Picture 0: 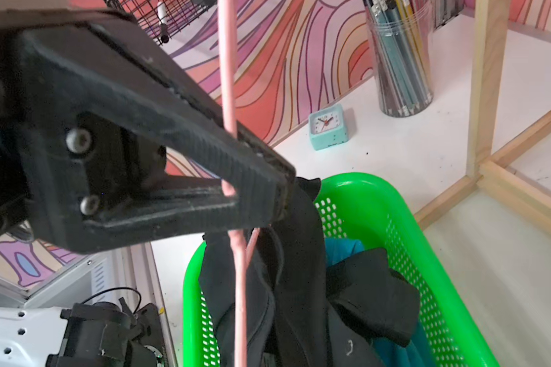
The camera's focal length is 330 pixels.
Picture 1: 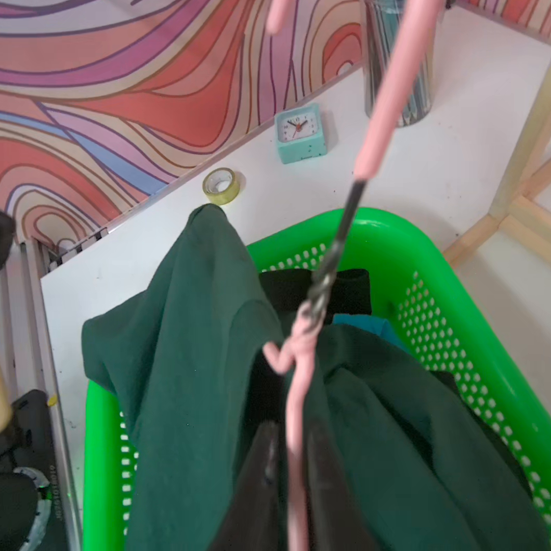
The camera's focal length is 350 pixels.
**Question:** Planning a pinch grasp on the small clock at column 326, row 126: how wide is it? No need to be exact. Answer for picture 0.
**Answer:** ~6 centimeters

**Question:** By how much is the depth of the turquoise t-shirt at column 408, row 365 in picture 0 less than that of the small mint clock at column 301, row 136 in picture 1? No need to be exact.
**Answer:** 13 centimeters

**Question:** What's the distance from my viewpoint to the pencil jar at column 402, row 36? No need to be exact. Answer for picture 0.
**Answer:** ~44 centimeters

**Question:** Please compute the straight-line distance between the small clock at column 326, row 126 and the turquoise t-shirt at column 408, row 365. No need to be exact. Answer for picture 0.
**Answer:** ~38 centimeters

